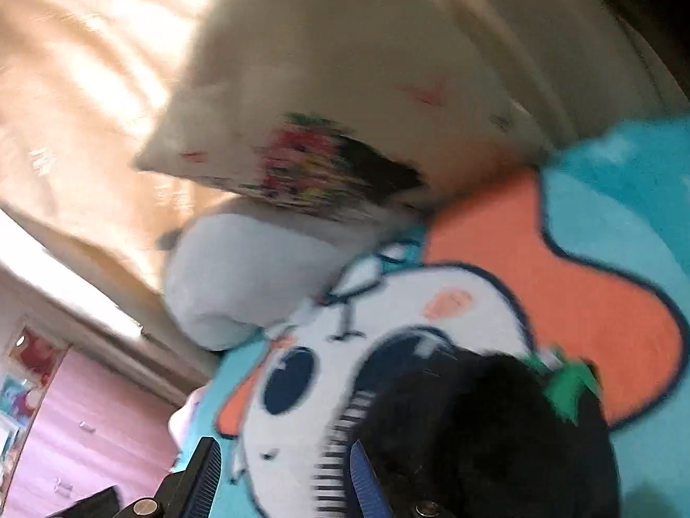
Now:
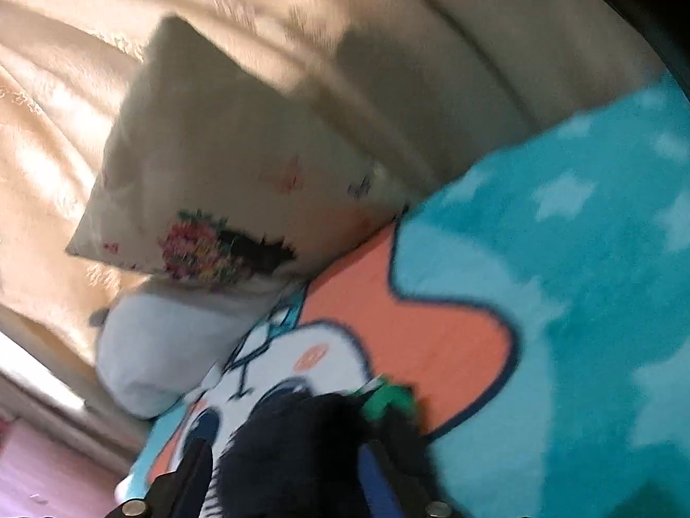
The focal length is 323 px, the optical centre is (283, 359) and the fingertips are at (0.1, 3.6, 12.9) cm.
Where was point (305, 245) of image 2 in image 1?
[435, 173]
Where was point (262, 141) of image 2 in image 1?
[403, 44]
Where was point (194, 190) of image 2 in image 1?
[312, 91]
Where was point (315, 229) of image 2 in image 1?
[449, 157]
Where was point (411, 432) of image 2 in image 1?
[600, 419]
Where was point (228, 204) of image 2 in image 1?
[353, 111]
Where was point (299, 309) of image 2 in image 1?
[421, 246]
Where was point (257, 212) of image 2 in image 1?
[388, 124]
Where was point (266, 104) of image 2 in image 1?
[409, 2]
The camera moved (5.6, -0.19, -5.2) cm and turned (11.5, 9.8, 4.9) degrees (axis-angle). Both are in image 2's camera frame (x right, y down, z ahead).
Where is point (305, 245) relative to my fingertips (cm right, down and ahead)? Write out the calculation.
Match in image 1: (435, 173)
Lens distortion: too large to triangulate
Depth ~ 33.6 cm
Right of the camera ~ 2.4 cm
Down from the camera ~ -12.4 cm
From the fingertips = (right, down, depth) - fingertips = (2.4, -12.4, 33.6) - (0.1, 3.6, 12.9) = (2.3, -16.0, 20.7) cm
Between the fingers? no
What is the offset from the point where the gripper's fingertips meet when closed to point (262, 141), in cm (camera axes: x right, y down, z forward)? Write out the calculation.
Match in image 1: (403, 44)
Lens distortion: too large to triangulate
Depth ~ 23.0 cm
Right of the camera ~ -1.9 cm
Down from the camera ~ -18.6 cm
From the fingertips = (right, down, depth) - fingertips = (-1.9, -18.6, 23.0) - (0.1, 3.6, 12.9) = (-2.0, -22.2, 10.1) cm
Between the fingers? no
